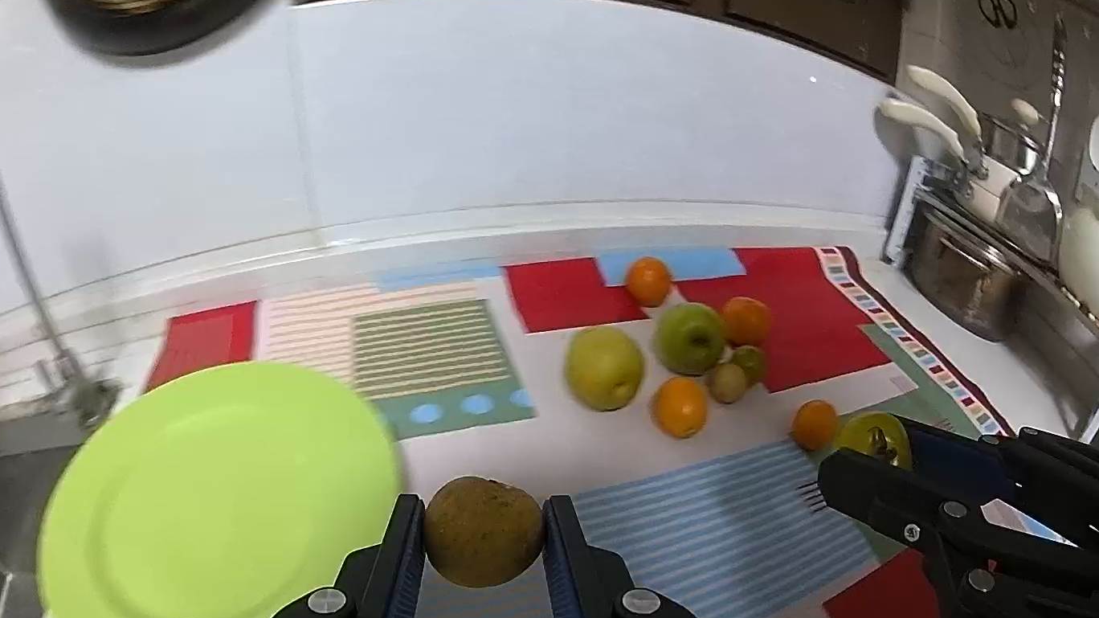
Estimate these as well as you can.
The true width of the brownish round fruit at [481, 532] is 3 centimeters.
distance from the brownish round fruit at [481, 532] to the green plate at [218, 499] is roughly 20 centimeters
The z-distance from the camera to the green plate at [218, 499] is 24 centimeters.
